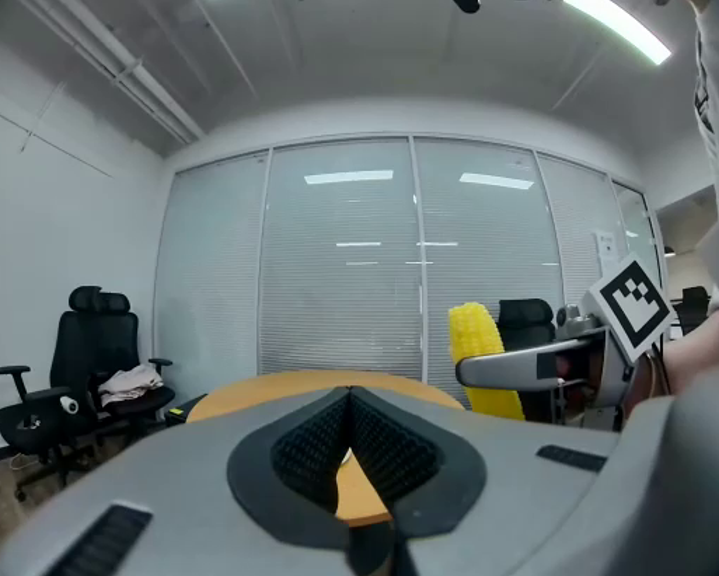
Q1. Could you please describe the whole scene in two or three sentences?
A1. The view is from a gripper in a white-walled office, with a round wooden table ahead and glass partitions with blinds behind it. On the right, another gripper bearing a black-and-white square marker is beside a yellow corn cob. Black office chairs stand around the room, one with a light-coloured cloth on its seat.

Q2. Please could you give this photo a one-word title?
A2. Office

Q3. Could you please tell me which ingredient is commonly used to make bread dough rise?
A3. Yeast

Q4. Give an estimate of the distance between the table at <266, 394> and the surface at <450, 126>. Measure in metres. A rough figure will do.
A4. I'd say 2.1 m.

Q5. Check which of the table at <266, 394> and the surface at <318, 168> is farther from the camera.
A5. That's the surface at <318, 168>.

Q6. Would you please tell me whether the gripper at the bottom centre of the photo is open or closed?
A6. Closed, with fingertips together

